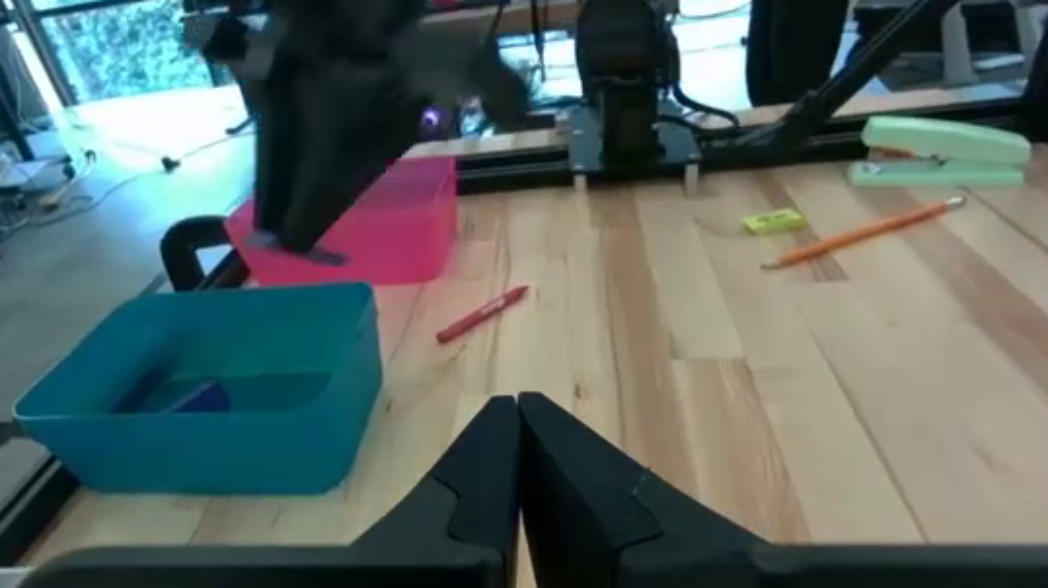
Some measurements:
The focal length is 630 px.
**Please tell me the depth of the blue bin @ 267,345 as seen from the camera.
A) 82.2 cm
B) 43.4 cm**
B

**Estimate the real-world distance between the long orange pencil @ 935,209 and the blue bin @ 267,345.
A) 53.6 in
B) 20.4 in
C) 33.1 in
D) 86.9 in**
B

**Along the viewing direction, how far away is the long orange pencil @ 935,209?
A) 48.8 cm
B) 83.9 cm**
A

